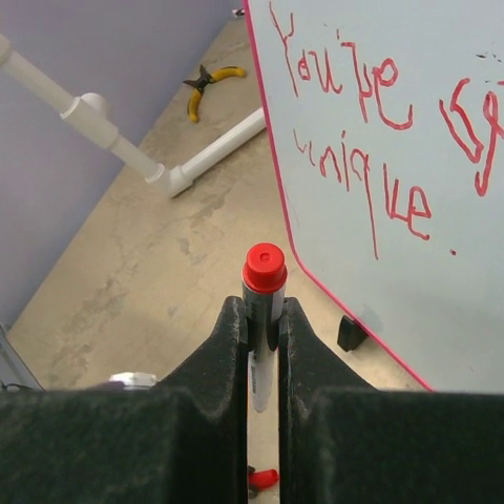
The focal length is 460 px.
**The red cap at <266, 261> width, in cm?**
Around 1.0 centimeters across.

**How far apart are the red cap at <266, 261> and the whiteboard at <488, 131> in real space, point to point, in cm?**
About 12.3 centimeters, straight-line.

